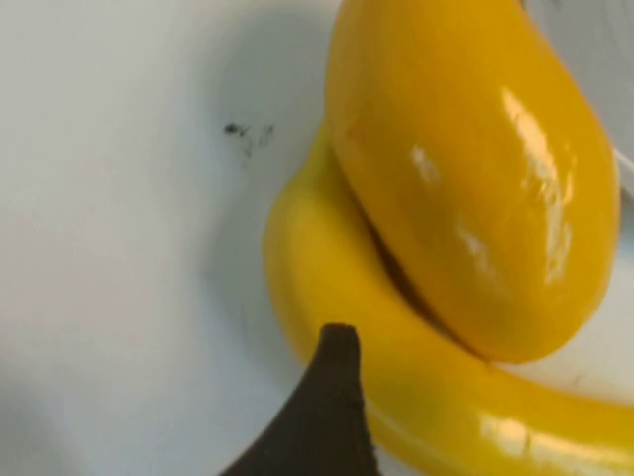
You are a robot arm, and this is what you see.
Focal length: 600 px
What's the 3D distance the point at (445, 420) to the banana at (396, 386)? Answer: Taking depth into account, the point at (445, 420) and the banana at (396, 386) are 1.5 cm apart.
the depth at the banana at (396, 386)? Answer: From the viewpoint of this photo, the banana at (396, 386) is 15.9 cm away.
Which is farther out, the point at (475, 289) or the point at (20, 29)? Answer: In this photo, of the point at (475, 289) and the point at (20, 29), the more distant one is the point at (20, 29).
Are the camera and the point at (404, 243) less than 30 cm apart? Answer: yes
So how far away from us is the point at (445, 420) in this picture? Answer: The point at (445, 420) has a depth from the camera of 15.6 cm.
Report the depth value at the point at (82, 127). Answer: The depth at the point at (82, 127) is 20.0 cm.
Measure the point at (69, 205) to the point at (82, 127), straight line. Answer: The distance of the point at (69, 205) from the point at (82, 127) is about 2.6 cm.
